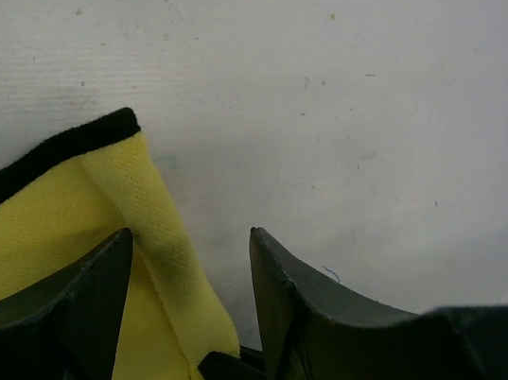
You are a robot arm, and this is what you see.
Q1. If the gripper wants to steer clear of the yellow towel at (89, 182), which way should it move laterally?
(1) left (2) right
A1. (2)

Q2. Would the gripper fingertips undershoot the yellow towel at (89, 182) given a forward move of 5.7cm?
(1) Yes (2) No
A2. (2)

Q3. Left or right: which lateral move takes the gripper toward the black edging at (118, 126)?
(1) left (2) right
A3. (1)

